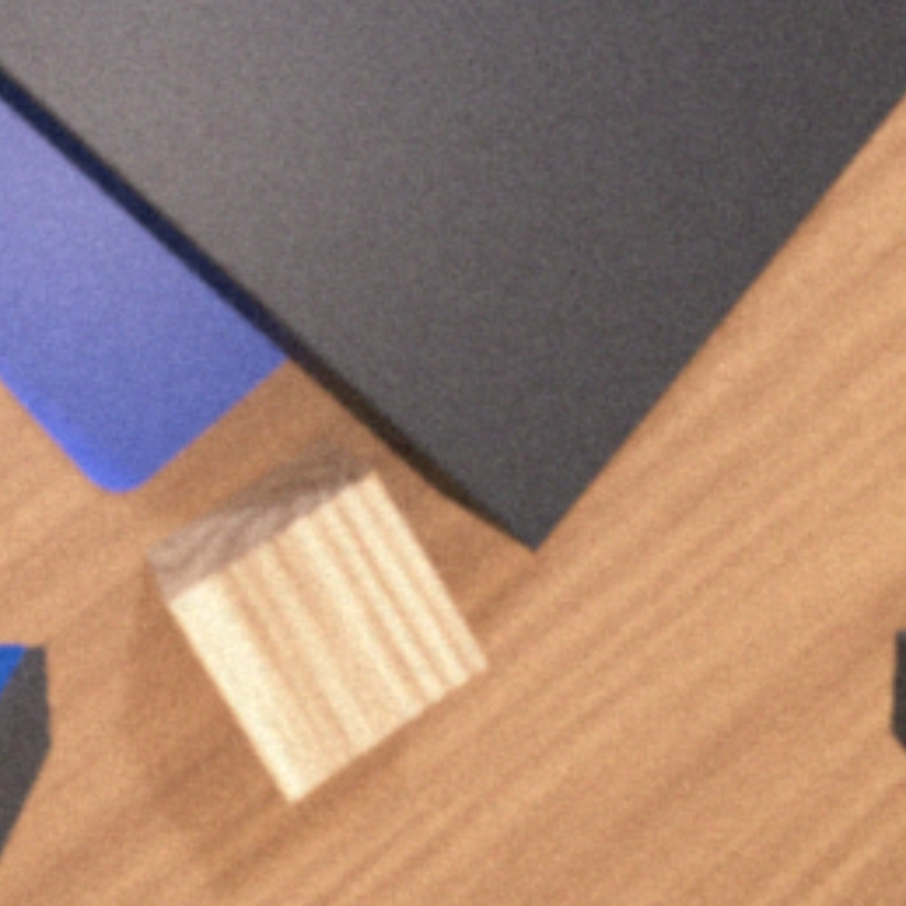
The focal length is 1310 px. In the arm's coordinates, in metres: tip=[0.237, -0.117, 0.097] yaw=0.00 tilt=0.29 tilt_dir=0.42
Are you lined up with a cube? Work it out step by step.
Cube: at (316, 613)
Going straight down, the gripper lands at: (253, 469)
Offset right in the picture ~ 0.003 m
Offset up in the picture ~ -0.019 m
Picture right, in the arm's axes = (cos(yaw), sin(yaw)) = (cos(0.00), sin(0.00)) = (1.000, 0.000)
Picture up, in the arm's axes = (-sin(yaw), cos(yaw)) = (0.000, 1.000)
Move = offset right * picture right + offset up * picture up = 0.003 * (1.000, 0.000) + (-0.019) * (0.000, 1.000) = (0.003, -0.019) m
Goal = tip + move = (0.237, -0.117) + (0.003, -0.019) = (0.240, -0.136) m
Length of the move = sqrt(0.003**2 + (-0.019)**2) = 0.019 m
Lined up (within 0.02 m)? 0.019 < 0.02, so yes
